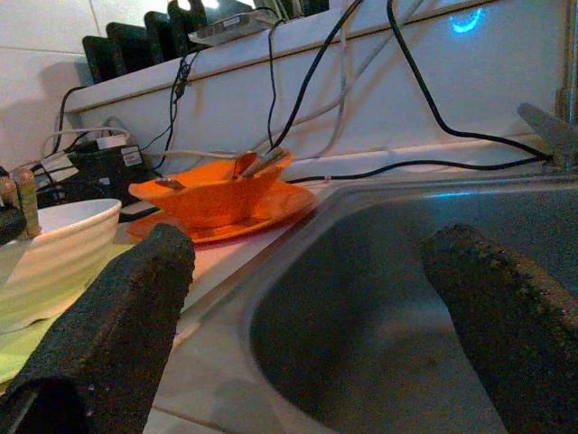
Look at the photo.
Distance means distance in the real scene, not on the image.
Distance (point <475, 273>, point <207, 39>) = 0.542 m
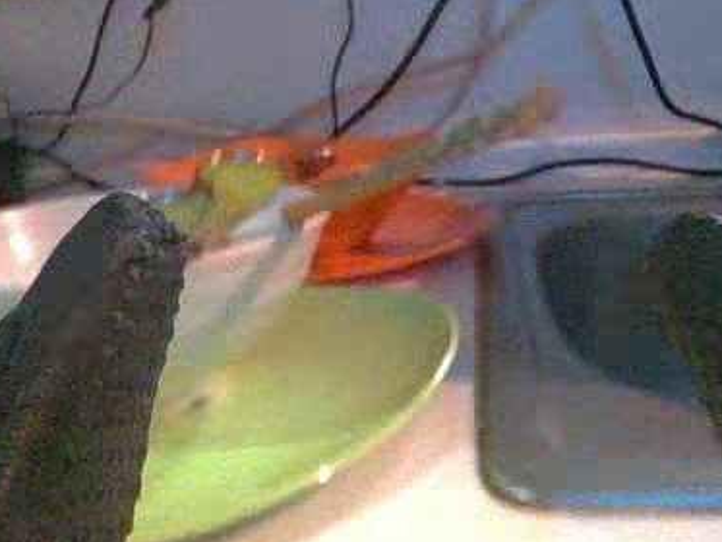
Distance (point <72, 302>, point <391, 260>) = 0.365 m
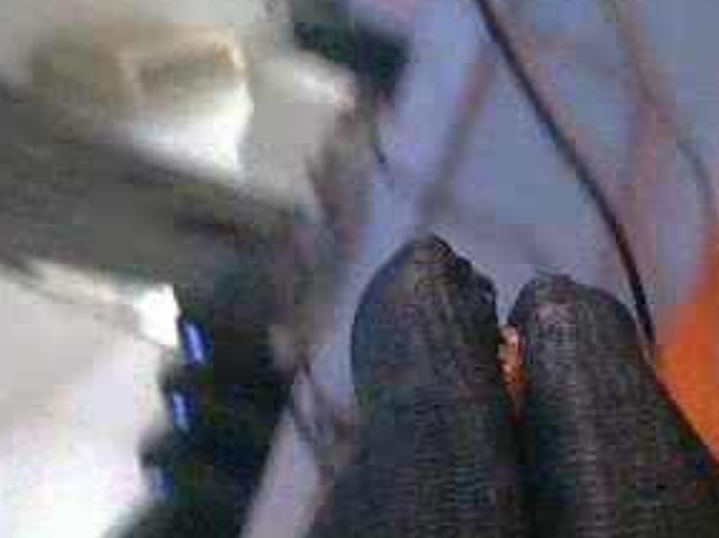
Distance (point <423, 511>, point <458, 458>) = 0.005 m
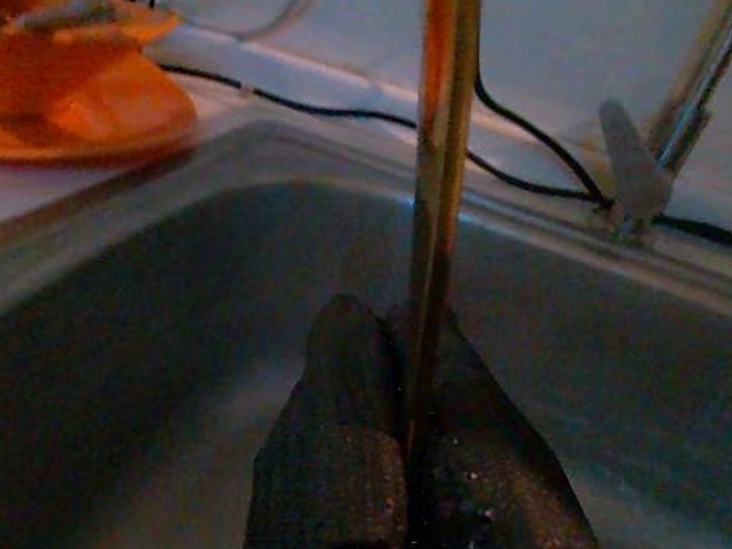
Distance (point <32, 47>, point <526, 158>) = 0.300 m
